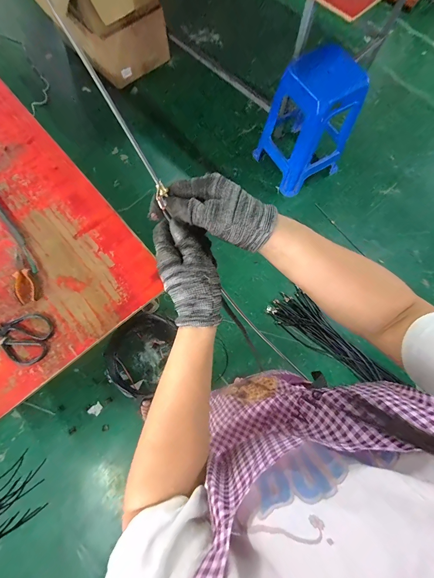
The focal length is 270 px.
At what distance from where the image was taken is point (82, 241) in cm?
72.1

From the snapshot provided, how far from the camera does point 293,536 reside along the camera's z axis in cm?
17.7

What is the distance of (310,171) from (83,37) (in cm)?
166.9

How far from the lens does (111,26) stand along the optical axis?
62.73 inches

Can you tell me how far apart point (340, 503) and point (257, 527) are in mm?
63

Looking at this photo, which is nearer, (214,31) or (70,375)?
(70,375)

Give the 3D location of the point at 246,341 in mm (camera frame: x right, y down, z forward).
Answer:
(150, 266, 1369)

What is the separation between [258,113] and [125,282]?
1.51 meters

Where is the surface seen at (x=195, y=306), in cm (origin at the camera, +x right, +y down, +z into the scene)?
(-2.1, 1.8, 26.7)

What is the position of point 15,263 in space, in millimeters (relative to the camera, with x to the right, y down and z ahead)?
(-522, -65, 693)

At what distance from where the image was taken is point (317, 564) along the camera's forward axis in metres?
0.16

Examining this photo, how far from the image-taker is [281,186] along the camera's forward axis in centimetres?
158.0

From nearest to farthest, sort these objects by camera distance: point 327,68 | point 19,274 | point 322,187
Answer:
point 19,274 → point 327,68 → point 322,187

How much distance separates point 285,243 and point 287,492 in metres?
0.23

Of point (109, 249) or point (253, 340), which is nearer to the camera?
point (109, 249)

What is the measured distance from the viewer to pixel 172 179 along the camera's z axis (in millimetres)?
1827

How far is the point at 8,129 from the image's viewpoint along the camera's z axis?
83.5cm

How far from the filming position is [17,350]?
63.4cm

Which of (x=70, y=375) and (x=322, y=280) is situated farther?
(x=70, y=375)

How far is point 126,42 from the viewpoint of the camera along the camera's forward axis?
5.700 ft

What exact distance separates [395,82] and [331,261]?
220.3cm

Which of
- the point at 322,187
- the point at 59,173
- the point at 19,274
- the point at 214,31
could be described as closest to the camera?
the point at 19,274

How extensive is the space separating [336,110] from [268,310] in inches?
38.59
